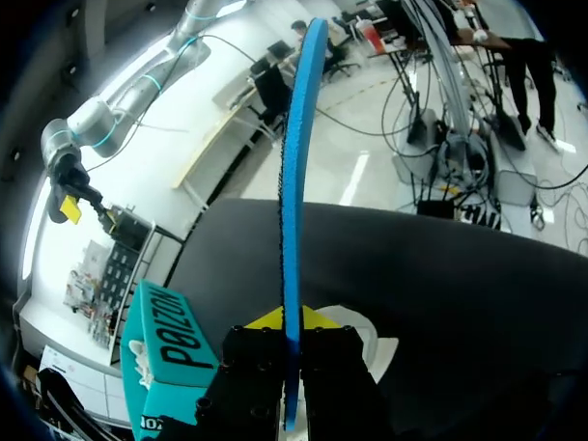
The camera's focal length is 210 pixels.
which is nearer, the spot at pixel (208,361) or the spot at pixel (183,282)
The spot at pixel (208,361), it seems.
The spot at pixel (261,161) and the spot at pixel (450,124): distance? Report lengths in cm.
Around 238.1 cm, point to point.
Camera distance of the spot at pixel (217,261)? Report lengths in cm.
Maybe 51.6 cm.
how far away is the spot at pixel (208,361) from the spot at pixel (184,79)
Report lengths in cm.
Approximately 365.2 cm.
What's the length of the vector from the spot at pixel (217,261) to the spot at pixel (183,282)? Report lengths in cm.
21.3 cm or so.
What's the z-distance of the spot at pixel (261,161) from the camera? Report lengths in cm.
I'd say 271.1 cm.
